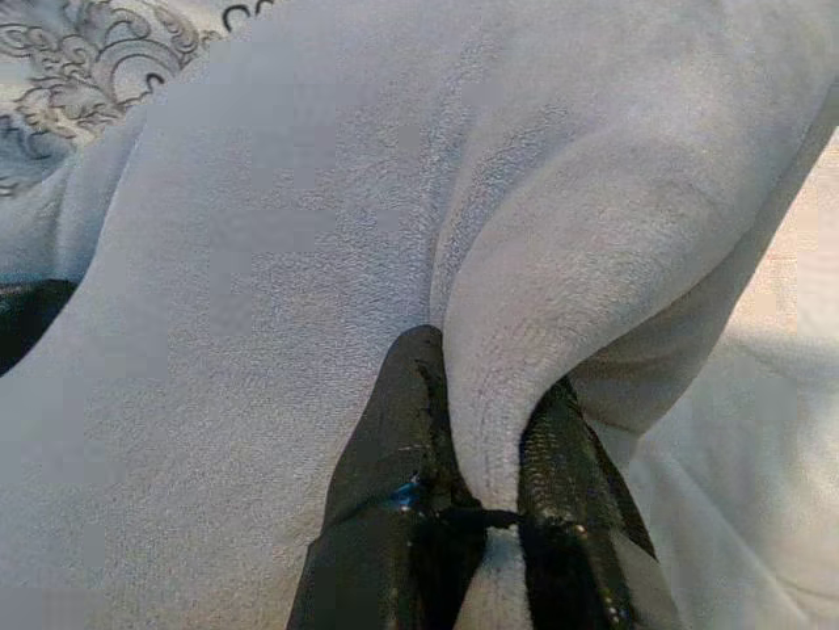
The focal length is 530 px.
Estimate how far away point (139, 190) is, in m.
0.133
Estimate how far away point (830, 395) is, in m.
0.327
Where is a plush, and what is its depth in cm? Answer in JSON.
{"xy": [557, 184], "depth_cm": 8.3}
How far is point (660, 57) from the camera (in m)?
0.097
